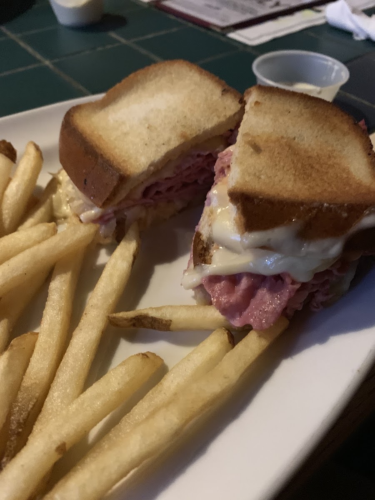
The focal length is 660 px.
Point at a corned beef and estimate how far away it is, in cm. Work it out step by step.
Pixel: (269, 294)
Opposite edges: (212, 302), (346, 271)
Size in the image = sqrt((346 - 212)^2 + (302 - 271)^2) = 138 px
True size: about 5.5 cm
Distance from the camera = focal length * true size / size in the image = 660 * 5.5 / 138 = 26.3 cm
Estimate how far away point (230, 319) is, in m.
0.262
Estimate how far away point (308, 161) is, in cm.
27.4
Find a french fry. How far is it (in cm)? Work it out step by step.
Pixel: (90, 329)
Opposite edges: (33, 434), (136, 225)
Size in the image = sqrt((136 - 33)^2 + (434 - 225)^2) = 233 px
True size: about 9.0 cm
Distance from the camera = focal length * true size / size in the image = 660 * 9.0 / 233 = 25.5 cm
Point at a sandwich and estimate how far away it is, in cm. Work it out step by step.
Pixel: (147, 146)
Opposite edges: (63, 207), (226, 86)
Size in the image = sqrt((226 - 63)^2 + (207 - 86)^2) = 203 px
True size: about 9.7 cm
Distance from the camera = focal length * true size / size in the image = 660 * 9.7 / 203 = 31.5 cm
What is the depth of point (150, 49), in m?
0.465
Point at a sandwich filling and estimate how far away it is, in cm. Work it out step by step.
Pixel: (149, 191)
Opposite edges: (61, 216), (232, 140)
Size in the image = sqrt((232 - 61)^2 + (216 - 140)^2) = 187 px
True size: about 8.9 cm
Distance from the camera = focal length * true size / size in the image = 660 * 8.9 / 187 = 31.4 cm
